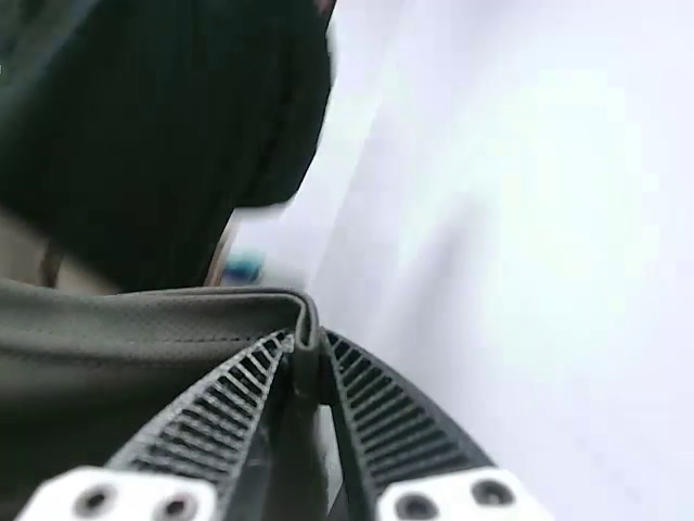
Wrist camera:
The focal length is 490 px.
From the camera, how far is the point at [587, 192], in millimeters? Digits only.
663
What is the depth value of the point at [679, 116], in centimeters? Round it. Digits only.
57
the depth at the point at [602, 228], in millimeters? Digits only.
620
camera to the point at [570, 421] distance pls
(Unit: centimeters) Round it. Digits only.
57
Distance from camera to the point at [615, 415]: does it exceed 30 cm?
Yes
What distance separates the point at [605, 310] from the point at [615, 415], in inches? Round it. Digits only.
5
